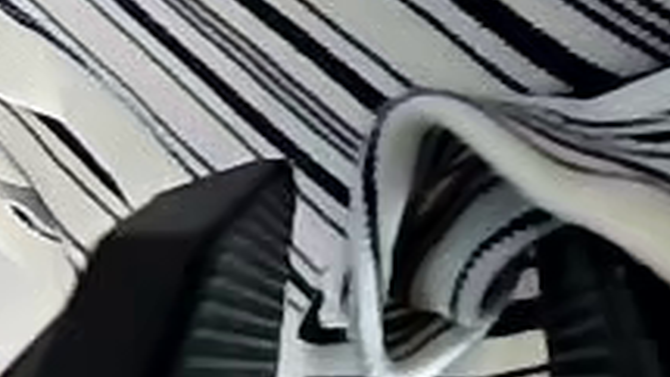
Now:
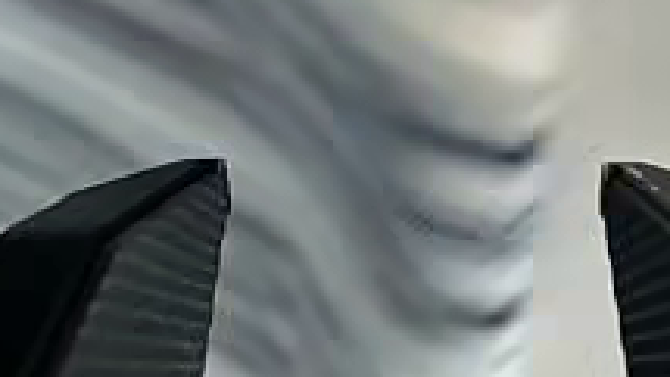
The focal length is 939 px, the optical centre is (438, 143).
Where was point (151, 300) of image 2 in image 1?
on the gripper
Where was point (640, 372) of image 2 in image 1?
on the gripper
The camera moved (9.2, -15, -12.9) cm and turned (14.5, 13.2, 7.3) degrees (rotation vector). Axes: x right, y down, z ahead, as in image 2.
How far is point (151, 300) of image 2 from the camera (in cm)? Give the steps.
In image 1: it moves with the camera, so can't triangulate
Depth by eye ≈ 7.8 cm
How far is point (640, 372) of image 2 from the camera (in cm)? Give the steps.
In image 1: it moves with the camera, so can't triangulate
Depth by eye ≈ 8.8 cm
